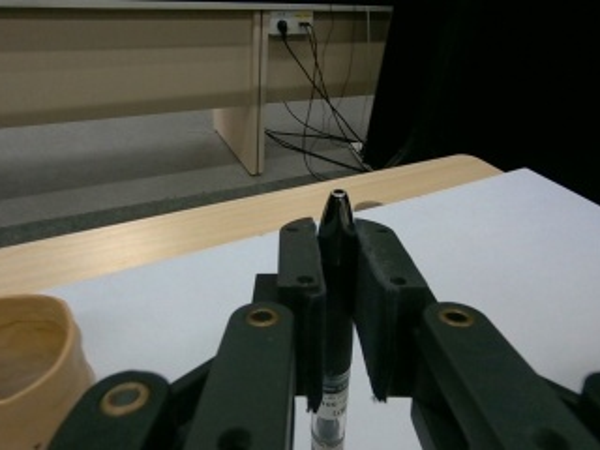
Depth estimate for the pen at pixel (334,374), please. Report lengths in centimetres. Leave out the unit. 11.2
Say which is nearer to the lens: the surface at (469,265) or the surface at (469,330). surface at (469,330)
Find which of the surface at (75,92) and the surface at (347,302) lies farther from the camera. surface at (75,92)
